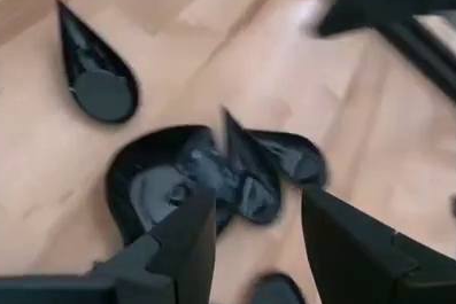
In an unaltered print of this photo, which half, right or left, should you tell a friend to check for the lone teardrop? Return JSON.
=> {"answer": "left"}
If every pixel's x were replaced by width minus x, which side would the lone teardrop land on, left or right? Return JSON.
=> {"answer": "right"}
Is the rounded plate at (159, 184) more or less of a hazard to an arm working on the right side of the view than to one on the left? Return JSON.
=> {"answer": "less"}
